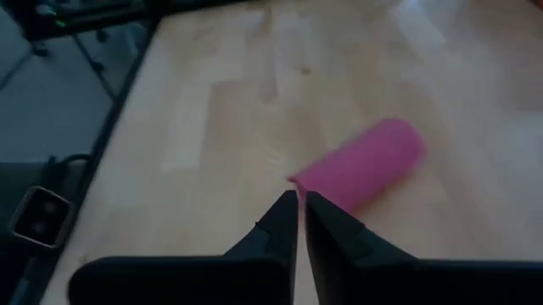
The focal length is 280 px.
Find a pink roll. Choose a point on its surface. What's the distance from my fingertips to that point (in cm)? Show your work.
Where the fingertips would meet: pixel (300, 200), depth ≈ 10.9 cm
Pink roll: pixel (376, 159), depth ≈ 22.2 cm
Forward = object depth − fingertip depth = 22.2 − 10.9 = 11.3 cm
Right of the fingertips ≈ 7.2 cm
Down from the fingertips ≈ -1.4 cm
Total distance = √(forward² + right² + down²) = √(11.3² + 7.2² + (-1.4)²) = 13.5 cm
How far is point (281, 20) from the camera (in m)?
0.439
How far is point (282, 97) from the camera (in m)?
0.326
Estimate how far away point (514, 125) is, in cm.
25.0
